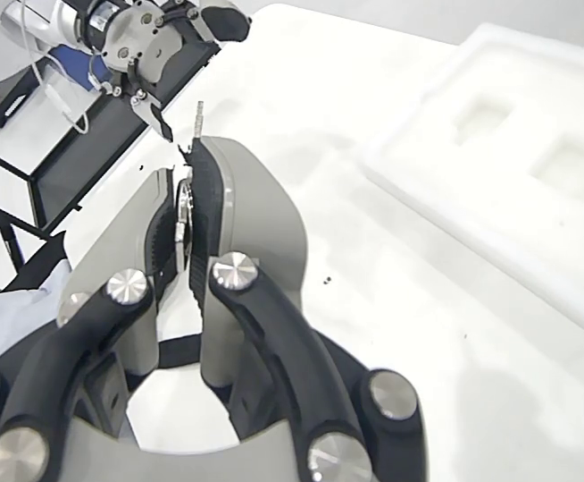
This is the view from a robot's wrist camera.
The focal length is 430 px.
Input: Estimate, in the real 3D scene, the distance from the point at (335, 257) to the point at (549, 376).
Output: It comes to 210 mm.
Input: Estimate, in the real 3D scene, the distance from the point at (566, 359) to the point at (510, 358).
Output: It comes to 39 mm.
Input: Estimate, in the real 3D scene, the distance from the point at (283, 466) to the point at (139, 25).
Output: It comes to 405 mm.
